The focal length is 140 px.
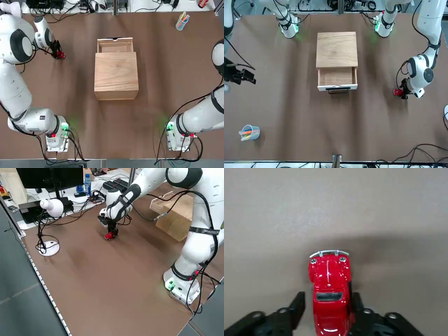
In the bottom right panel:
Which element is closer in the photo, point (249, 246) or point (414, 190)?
point (414, 190)

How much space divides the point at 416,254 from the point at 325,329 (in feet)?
0.401

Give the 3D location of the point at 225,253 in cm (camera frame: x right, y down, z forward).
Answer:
(-13.5, 0.0, 16.3)

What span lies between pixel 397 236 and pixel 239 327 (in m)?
0.154

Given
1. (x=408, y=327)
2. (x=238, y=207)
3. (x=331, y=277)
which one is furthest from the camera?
(x=238, y=207)

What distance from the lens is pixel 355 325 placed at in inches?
3.18

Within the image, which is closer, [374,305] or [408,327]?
[408,327]

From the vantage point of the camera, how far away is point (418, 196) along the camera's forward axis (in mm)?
135

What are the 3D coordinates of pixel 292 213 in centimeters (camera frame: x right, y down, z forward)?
(-4.8, -4.4, 14.8)

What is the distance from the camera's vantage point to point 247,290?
0.556 feet

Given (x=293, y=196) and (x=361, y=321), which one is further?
(x=293, y=196)

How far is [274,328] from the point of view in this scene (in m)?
0.078

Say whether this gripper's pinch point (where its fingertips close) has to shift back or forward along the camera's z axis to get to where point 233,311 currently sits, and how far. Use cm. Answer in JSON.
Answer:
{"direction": "forward", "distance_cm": 2.0}

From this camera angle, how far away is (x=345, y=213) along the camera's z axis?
0.472 feet

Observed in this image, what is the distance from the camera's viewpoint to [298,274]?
6.30 inches

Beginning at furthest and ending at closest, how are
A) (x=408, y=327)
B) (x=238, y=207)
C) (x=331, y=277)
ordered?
(x=238, y=207) → (x=331, y=277) → (x=408, y=327)

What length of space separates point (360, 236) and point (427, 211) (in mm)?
72

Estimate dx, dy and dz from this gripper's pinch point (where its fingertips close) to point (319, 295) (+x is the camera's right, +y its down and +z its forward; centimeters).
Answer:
(-0.8, -1.1, -2.8)

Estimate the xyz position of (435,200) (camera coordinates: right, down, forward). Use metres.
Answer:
(0.099, -0.054, 0.135)

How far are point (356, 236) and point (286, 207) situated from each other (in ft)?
0.272

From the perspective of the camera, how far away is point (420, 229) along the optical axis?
0.140 meters

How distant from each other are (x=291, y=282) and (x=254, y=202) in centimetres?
9.9

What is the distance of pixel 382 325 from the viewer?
0.097 meters

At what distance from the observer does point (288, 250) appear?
15.6 centimetres

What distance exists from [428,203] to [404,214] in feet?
0.083

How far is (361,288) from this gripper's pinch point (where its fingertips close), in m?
0.038

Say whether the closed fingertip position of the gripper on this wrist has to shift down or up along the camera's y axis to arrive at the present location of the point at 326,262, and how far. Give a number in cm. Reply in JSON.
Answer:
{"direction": "up", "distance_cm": 4.2}
